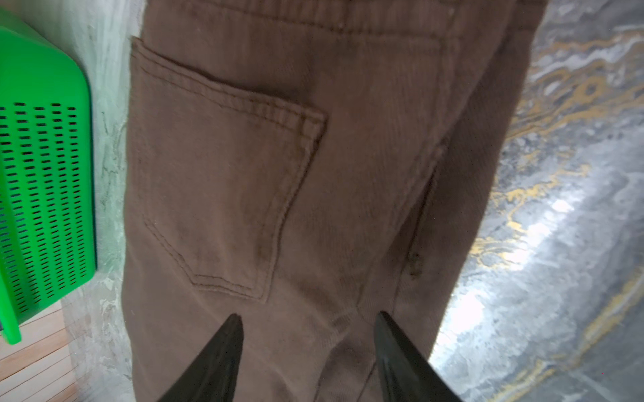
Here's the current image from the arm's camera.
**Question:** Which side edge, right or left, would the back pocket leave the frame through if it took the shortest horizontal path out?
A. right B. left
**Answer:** B

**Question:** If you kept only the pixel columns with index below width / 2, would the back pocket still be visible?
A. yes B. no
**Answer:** A

